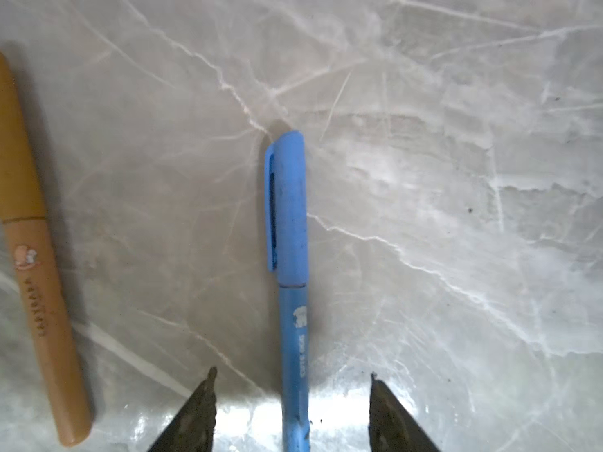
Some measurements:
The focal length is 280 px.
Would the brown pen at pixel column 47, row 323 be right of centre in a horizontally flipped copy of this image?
Yes.
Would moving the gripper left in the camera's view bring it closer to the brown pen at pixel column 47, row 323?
Yes.
